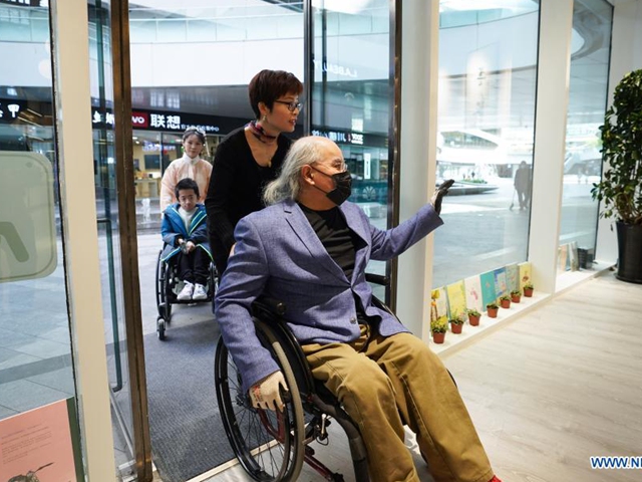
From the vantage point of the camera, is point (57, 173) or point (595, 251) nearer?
point (57, 173)

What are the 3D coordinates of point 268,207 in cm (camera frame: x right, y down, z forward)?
(-19, -12, 166)

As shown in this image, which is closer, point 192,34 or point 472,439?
point 472,439

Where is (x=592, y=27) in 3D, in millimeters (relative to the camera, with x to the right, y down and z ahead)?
(2966, -2335, 5252)

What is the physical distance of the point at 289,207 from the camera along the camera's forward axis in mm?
1658

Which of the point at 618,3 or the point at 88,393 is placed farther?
the point at 618,3

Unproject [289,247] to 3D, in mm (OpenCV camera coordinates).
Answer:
(-107, 22, 1570)

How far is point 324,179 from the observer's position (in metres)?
1.66

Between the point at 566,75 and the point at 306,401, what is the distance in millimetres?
3879

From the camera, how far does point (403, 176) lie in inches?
101

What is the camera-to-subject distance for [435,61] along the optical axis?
2.41 metres

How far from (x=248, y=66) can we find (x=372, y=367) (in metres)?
5.36

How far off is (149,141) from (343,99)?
15.8 feet

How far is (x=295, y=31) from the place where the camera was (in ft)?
14.8

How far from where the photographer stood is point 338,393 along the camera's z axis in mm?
1381

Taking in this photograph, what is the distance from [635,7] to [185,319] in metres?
5.76

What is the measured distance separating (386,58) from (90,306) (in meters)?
2.11

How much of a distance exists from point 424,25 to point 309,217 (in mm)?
1325

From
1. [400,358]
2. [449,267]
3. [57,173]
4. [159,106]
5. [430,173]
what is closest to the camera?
[57,173]

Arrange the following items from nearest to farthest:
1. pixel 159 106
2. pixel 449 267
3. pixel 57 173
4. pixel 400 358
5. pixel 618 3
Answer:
pixel 57 173
pixel 400 358
pixel 449 267
pixel 618 3
pixel 159 106

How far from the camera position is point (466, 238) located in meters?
3.78

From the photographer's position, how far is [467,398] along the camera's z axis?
2.44 m

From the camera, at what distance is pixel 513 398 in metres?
2.46
